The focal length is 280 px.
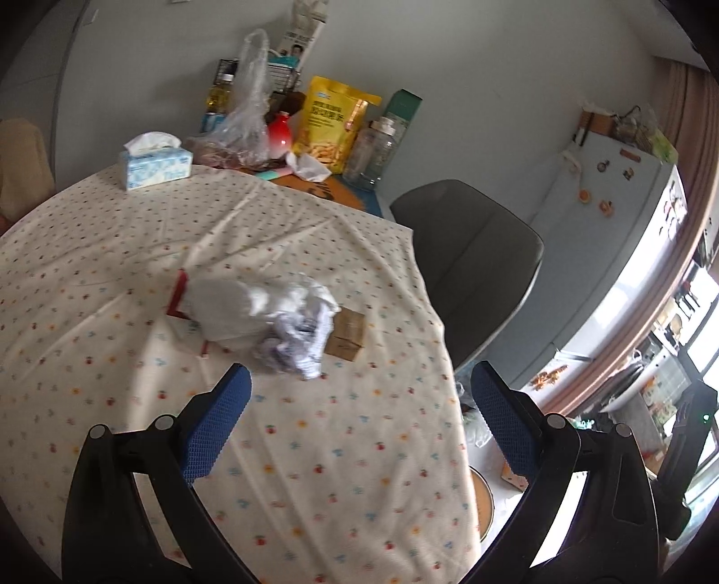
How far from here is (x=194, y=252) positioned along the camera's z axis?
0.29 meters

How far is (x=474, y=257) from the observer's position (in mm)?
706

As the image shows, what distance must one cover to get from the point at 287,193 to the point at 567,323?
100.9 cm

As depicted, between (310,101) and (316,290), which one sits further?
(310,101)

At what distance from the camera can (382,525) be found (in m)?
0.14

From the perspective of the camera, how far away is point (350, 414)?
0.22 meters

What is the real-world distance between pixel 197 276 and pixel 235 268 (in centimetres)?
4.9

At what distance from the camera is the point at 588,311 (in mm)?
724

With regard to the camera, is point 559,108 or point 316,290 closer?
point 316,290

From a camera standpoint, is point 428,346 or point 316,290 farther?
point 428,346

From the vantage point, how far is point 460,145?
910 mm

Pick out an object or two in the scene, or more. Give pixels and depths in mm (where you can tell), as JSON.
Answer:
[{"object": "small brown cardboard box", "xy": [345, 335], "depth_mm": 252}, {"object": "dotted tablecloth", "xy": [113, 252]}, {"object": "round trash bin", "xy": [483, 506], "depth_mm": 459}, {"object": "tissue box", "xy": [155, 164], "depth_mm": 351}, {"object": "red-edged wrapper", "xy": [176, 297], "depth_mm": 208}]

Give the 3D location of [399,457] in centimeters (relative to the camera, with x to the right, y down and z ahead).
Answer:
(3.3, 14.1, 19.6)

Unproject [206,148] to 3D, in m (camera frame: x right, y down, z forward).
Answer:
(-0.339, -0.309, 0.490)

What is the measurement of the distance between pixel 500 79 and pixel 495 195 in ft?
1.65

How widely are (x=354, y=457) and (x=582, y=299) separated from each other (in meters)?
1.00

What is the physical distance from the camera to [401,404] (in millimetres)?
242

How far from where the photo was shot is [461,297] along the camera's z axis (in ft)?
2.33
